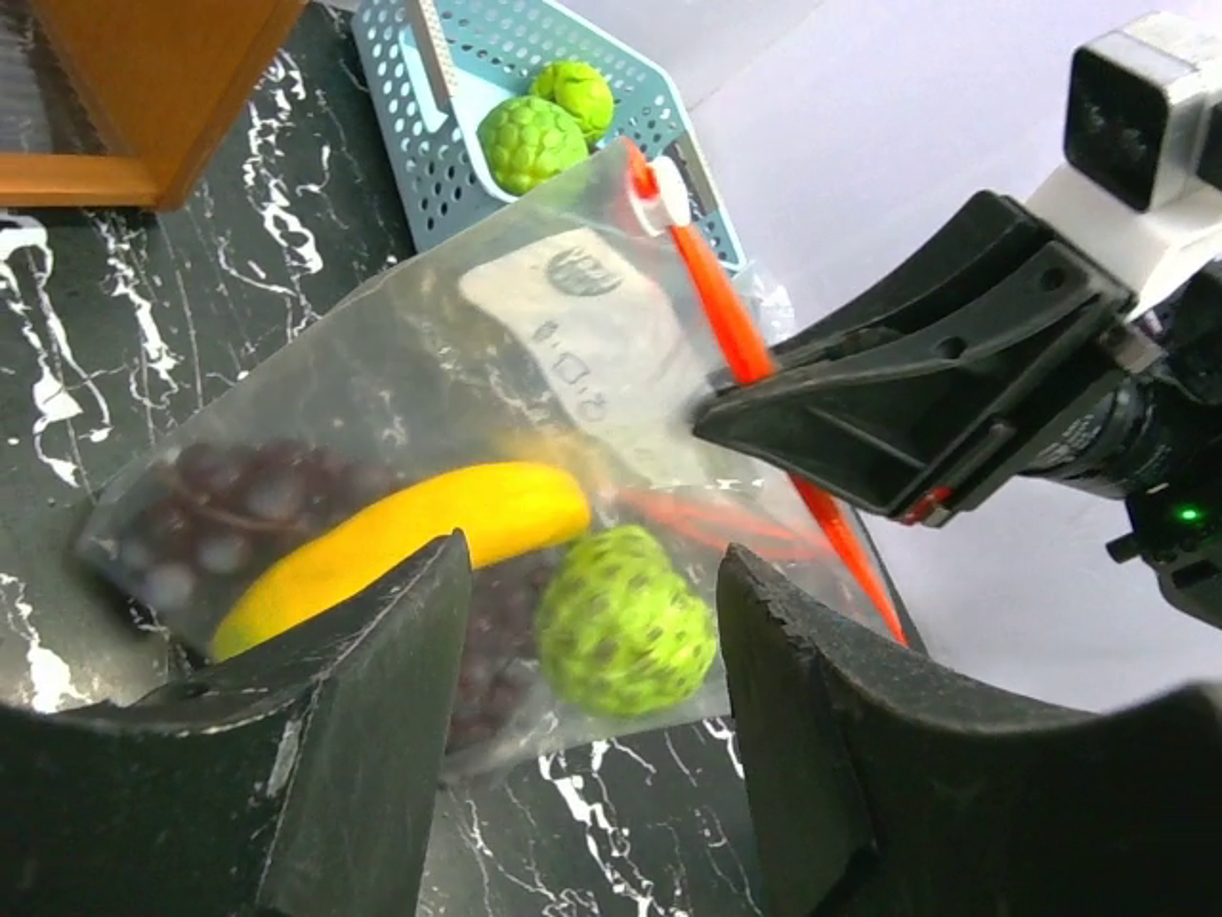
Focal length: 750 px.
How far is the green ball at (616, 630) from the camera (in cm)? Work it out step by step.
Real span ≈ 7.4 cm
Opposite edges: (561, 559), (674, 706)
Apparent span = √((674 − 561)² + (706 − 559)²) = 185 px
Depth = focal length × real span ÷ apparent span = 750 × 7.4 ÷ 185 = 30.0 cm
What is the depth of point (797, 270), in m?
0.854
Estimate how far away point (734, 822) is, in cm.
48.4
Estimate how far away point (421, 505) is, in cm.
25.7
